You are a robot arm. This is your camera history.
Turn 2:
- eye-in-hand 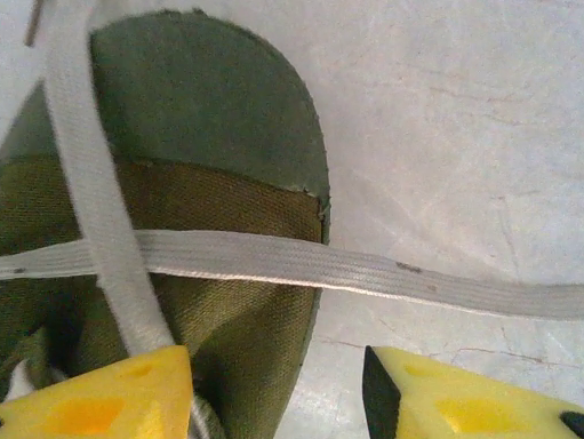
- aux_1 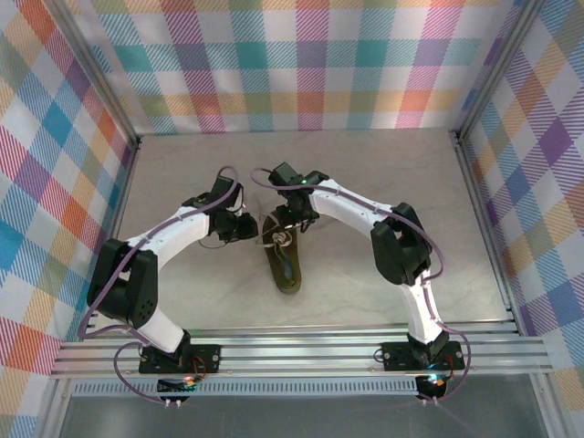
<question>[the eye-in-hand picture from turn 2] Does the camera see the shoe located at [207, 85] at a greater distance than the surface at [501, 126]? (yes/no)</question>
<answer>no</answer>
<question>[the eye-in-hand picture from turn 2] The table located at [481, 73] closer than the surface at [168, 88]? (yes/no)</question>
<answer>no</answer>
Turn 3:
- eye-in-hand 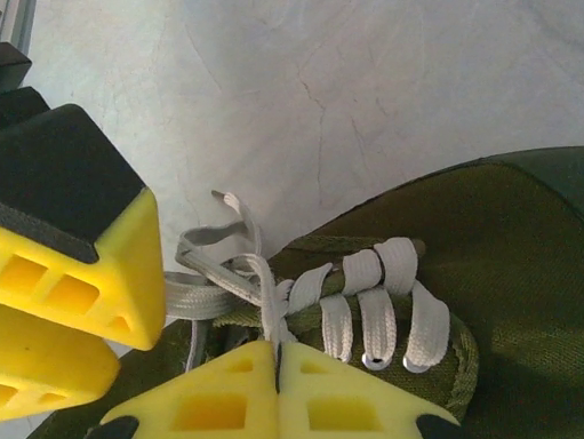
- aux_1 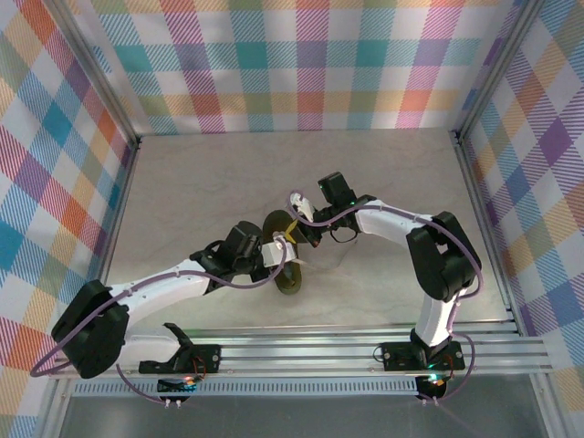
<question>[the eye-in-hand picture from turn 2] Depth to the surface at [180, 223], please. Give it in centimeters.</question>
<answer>10.8</answer>
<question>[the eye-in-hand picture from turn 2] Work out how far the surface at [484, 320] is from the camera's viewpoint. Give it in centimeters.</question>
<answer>15.5</answer>
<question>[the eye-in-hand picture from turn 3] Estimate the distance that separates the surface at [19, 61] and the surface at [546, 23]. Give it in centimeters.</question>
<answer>23.6</answer>
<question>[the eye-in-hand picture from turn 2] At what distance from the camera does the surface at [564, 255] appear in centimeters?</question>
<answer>14.9</answer>
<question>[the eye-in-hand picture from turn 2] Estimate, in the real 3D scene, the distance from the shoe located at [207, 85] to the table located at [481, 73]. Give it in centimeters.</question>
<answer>8.6</answer>
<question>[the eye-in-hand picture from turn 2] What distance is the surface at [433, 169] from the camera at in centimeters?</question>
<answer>14.5</answer>
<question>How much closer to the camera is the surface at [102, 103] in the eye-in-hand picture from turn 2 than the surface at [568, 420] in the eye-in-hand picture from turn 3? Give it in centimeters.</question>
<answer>2.4</answer>
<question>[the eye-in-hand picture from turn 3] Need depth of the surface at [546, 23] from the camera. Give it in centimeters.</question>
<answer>22.5</answer>
